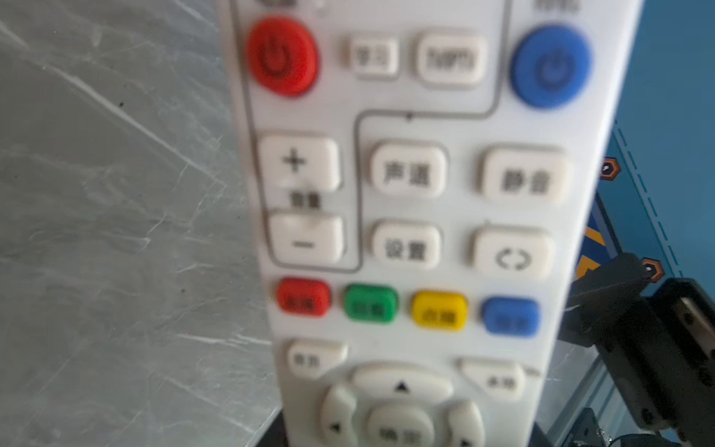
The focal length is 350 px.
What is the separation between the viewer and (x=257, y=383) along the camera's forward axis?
0.288 m

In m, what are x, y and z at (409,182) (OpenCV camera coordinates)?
(0.008, -0.005, 0.049)

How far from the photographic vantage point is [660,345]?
0.594 feet

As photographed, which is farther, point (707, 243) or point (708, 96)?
point (707, 243)

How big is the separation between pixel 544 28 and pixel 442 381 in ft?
0.173

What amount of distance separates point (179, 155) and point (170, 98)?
4.8 centimetres

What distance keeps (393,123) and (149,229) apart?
27.7 cm

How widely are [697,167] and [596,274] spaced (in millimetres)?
573

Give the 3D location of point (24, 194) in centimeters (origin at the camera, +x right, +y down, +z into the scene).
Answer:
(-20.3, -1.8, 24.7)

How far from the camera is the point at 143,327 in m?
0.260

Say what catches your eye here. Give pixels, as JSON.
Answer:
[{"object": "round red rubber power button", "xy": [282, 57]}]

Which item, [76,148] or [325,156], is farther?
[76,148]

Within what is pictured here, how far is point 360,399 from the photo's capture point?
0.066 meters

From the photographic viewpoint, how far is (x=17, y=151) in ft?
0.823

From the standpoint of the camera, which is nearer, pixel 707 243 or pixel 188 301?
pixel 188 301

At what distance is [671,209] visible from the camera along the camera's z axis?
0.568 meters

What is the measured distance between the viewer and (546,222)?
48 millimetres

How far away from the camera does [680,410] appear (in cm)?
16.8
